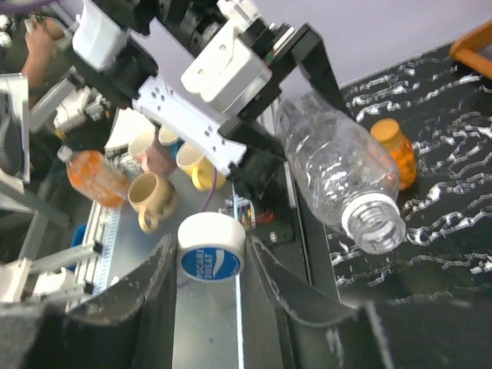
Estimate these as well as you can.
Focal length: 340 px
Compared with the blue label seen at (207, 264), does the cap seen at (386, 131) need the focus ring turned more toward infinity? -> Yes
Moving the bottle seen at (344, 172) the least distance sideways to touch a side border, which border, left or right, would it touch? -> Right
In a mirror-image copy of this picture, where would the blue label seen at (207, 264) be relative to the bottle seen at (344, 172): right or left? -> Right
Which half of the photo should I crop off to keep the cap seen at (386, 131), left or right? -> Left
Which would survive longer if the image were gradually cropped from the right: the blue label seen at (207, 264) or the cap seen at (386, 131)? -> The blue label
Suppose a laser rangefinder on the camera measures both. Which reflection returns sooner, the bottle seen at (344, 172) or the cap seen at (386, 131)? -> The bottle
